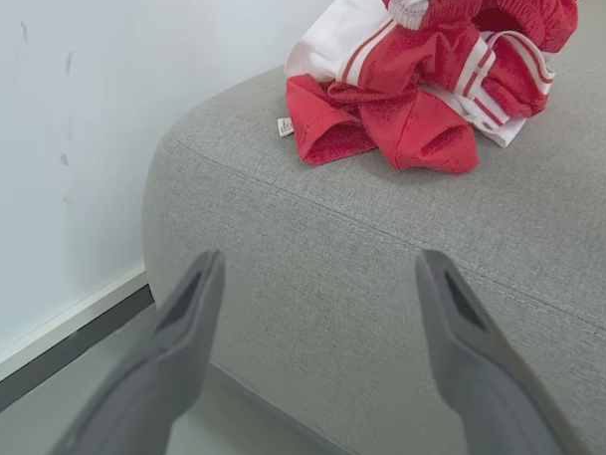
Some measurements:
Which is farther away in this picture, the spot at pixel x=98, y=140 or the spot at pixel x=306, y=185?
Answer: the spot at pixel x=98, y=140
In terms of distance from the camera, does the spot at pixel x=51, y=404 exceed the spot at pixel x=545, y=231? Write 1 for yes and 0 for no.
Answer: 1
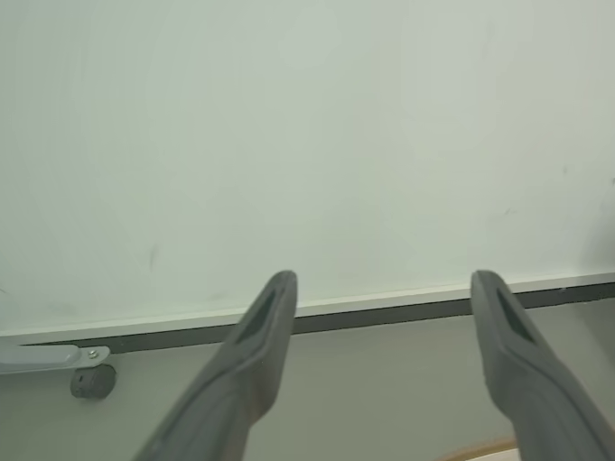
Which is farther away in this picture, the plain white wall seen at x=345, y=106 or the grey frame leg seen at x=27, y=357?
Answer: the grey frame leg
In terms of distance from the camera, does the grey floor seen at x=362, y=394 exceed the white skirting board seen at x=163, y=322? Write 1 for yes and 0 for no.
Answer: 0
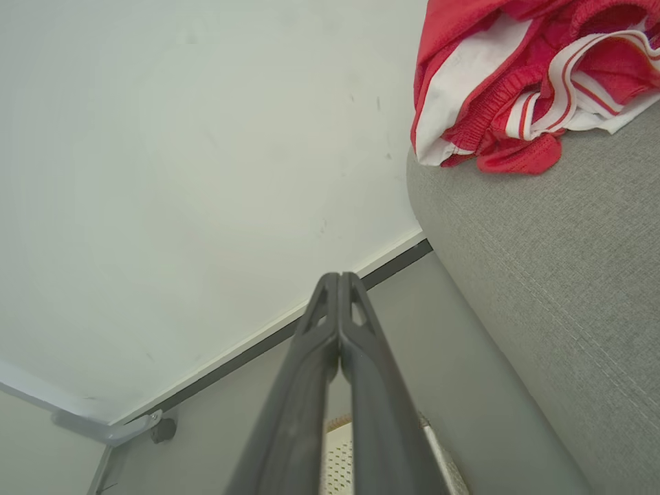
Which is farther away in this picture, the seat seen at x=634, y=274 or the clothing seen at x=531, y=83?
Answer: the clothing
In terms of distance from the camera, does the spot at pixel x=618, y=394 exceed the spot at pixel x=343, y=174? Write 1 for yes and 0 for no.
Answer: 0
